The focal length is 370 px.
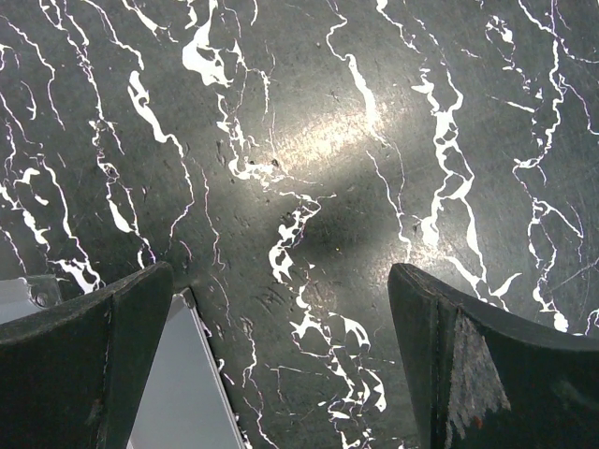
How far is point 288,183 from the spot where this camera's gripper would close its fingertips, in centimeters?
11.8

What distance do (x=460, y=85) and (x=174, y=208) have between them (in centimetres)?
21.3

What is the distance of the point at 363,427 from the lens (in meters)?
0.28

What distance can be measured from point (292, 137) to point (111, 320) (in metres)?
0.18

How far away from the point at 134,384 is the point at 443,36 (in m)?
0.25

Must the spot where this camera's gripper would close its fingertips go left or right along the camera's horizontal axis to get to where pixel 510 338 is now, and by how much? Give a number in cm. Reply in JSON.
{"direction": "right", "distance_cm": 4.8}

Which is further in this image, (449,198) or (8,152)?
(8,152)

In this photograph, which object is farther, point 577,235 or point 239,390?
point 239,390

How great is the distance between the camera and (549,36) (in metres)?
0.23

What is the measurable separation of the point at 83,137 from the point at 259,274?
0.536 ft

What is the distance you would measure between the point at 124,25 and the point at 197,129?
0.284 feet

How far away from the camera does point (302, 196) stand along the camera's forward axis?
10.14 inches

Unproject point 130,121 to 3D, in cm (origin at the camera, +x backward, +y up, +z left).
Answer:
(-26.2, 7.6, 12.1)

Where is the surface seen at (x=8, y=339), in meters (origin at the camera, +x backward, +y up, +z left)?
(-0.072, -0.022, 0.057)

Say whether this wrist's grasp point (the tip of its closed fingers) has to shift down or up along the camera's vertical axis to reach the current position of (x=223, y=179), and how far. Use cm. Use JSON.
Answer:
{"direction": "up", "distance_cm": 5.1}

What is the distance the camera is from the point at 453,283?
0.840ft

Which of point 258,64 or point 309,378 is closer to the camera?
point 258,64

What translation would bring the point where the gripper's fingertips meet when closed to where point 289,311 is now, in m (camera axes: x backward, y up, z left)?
(-0.123, -0.045, 0.000)

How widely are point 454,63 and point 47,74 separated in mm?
283

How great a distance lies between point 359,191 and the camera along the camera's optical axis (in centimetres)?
25.3

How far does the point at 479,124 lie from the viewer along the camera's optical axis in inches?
9.36

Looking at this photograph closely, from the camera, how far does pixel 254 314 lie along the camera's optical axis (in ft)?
0.91

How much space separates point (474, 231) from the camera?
249mm

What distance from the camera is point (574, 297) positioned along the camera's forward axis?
0.25 meters

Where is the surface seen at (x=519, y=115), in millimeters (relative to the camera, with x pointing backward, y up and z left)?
(-234, 72, -141)
